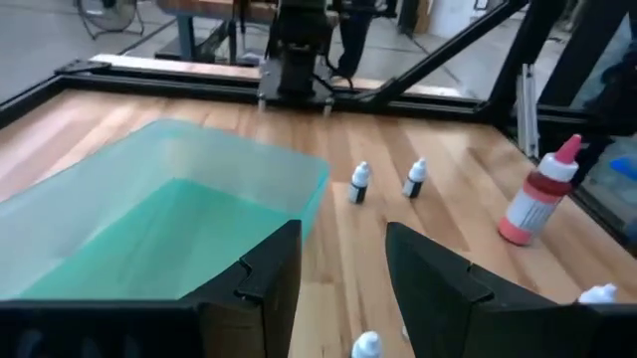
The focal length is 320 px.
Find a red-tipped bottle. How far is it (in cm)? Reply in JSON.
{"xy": [537, 204], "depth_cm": 30.8}
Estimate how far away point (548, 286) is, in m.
0.295
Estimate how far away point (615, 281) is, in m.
0.309
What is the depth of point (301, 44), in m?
0.493
